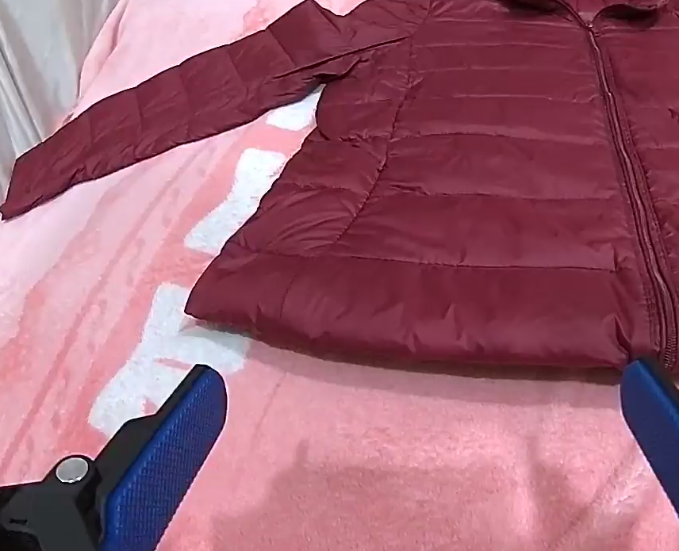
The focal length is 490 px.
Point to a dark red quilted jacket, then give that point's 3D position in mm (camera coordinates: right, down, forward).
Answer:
[548, 174], at (134, -64, 290)

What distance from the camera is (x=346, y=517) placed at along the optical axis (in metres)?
0.210

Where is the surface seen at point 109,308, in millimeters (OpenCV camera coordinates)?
(-170, 28, 332)

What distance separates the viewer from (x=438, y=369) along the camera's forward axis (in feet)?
0.811

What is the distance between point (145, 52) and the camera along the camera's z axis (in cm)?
56.3

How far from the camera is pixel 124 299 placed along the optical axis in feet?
1.101

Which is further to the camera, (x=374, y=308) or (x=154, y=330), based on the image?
(x=154, y=330)

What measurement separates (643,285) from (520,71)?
255 millimetres

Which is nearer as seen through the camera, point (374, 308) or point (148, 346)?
point (374, 308)

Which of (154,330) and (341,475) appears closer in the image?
(341,475)

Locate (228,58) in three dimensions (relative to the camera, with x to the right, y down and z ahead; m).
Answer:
(-0.135, -0.245, 0.517)

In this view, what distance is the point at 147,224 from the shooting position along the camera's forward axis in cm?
38.5

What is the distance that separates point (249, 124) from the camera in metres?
0.450

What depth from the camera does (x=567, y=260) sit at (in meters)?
0.237

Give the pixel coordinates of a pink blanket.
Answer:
(405,539)

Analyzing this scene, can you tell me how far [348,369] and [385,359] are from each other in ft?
0.068

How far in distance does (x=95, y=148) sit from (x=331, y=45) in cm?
28.6

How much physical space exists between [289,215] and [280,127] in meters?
0.149

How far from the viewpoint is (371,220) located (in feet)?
0.980
